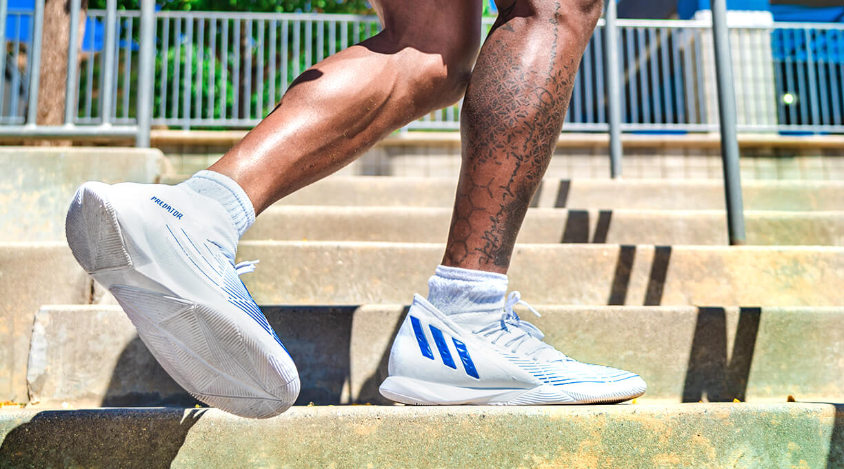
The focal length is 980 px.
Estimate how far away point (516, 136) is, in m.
1.123
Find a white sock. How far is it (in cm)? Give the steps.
Location: (467, 292)
Edges: (428, 288), (505, 295)
Size in pixels = √((505 - 428)² + (295 - 288)²) = 77 px
Actual size ≈ 8.9 cm
Distance from the camera = focal length · actual size / size in pixels = 980 · 8.9 / 77 = 113.3 cm
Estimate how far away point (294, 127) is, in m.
1.117
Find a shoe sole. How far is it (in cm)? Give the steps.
Location: (500, 396)
Edges: (379, 389), (640, 394)
Size in pixels = √((640 - 379)² + (394 - 389)²) = 261 px
Actual size ≈ 29.4 cm
Distance from the camera = focal length · actual size / size in pixels = 980 · 29.4 / 261 = 110.4 cm
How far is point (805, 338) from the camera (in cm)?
134.8
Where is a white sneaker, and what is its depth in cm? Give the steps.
Location: (491, 365)
Edges: (390, 352), (645, 385)
Size in pixels = √((645 - 390)² + (385 - 352)²) = 257 px
Actual size ≈ 29.1 cm
Distance from the camera = focal length · actual size / size in pixels = 980 · 29.1 / 257 = 111.0 cm
